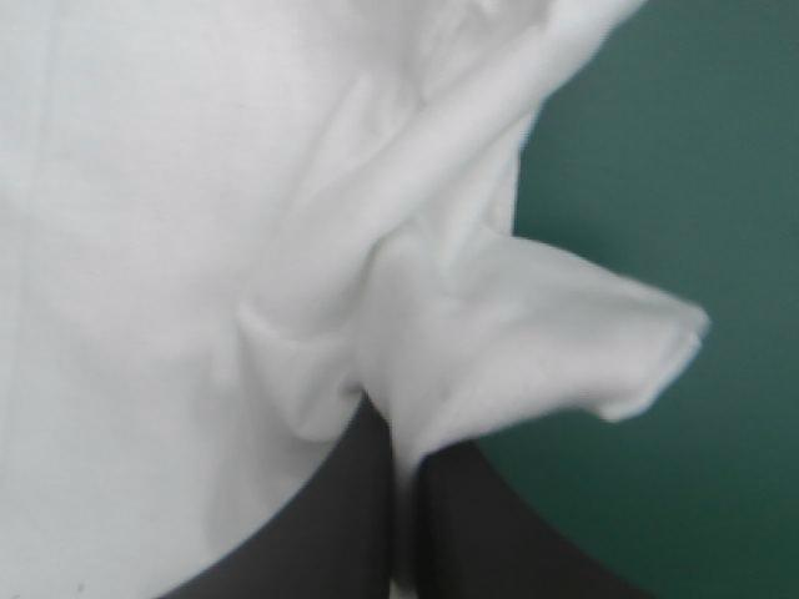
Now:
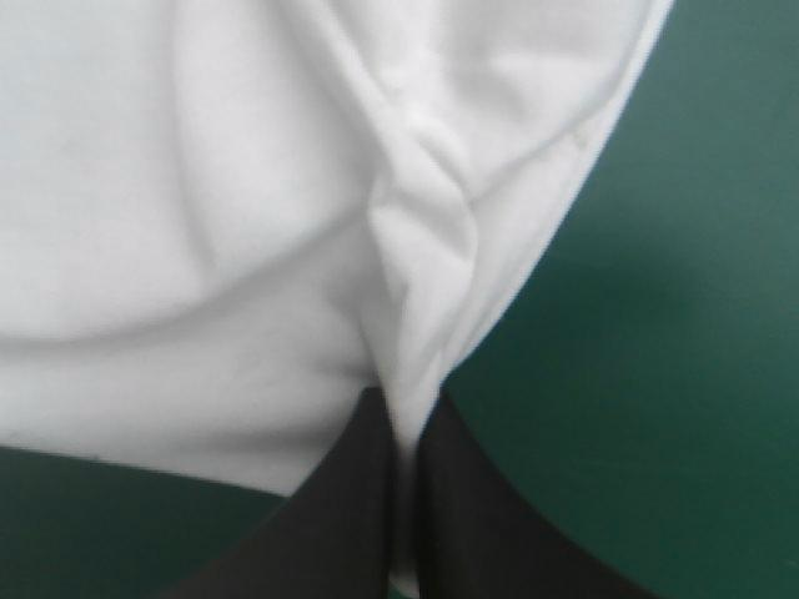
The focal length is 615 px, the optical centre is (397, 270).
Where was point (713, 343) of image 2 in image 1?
out of view
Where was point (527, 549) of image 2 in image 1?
on the gripper
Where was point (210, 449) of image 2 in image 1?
out of view
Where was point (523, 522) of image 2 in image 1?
on the gripper
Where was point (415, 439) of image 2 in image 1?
on the gripper
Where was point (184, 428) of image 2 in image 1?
out of view
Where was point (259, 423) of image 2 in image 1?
out of view
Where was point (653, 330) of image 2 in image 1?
out of view
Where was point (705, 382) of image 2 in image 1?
out of view
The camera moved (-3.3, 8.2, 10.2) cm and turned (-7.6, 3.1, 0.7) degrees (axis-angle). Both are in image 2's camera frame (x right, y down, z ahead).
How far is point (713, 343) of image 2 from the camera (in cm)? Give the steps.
Match in image 1: out of view, so can't triangulate
Depth by eye ≈ 12.6 cm
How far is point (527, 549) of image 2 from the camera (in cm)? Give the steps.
Match in image 1: it moves with the camera, so can't triangulate
Depth by eye ≈ 6.9 cm
